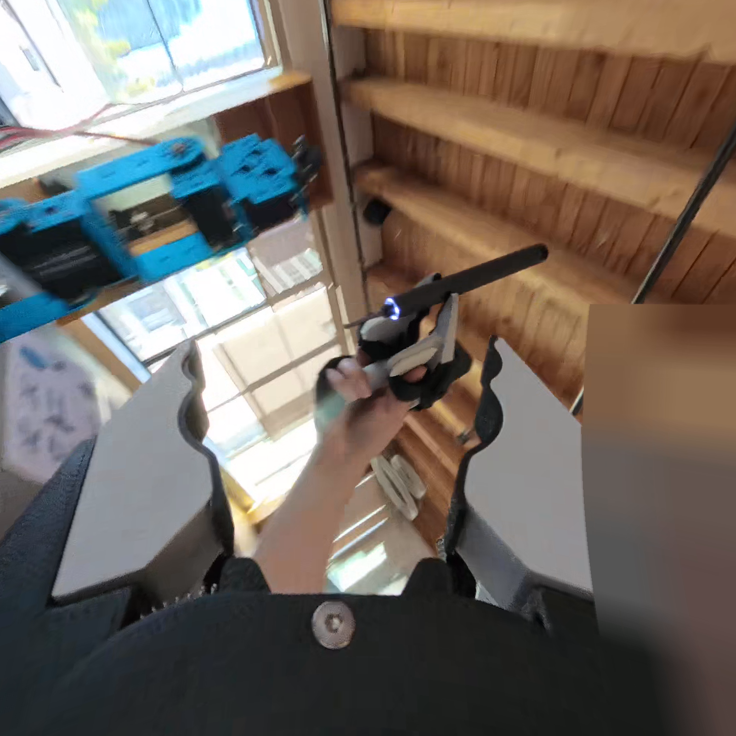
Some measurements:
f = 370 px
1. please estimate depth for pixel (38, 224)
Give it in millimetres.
165 millimetres.
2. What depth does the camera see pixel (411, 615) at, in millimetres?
51 millimetres.
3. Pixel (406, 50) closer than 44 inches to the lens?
No.
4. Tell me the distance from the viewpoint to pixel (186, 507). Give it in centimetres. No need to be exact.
7 centimetres.
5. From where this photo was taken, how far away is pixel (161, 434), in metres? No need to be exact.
0.08 metres.
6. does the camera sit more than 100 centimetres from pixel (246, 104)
Yes.
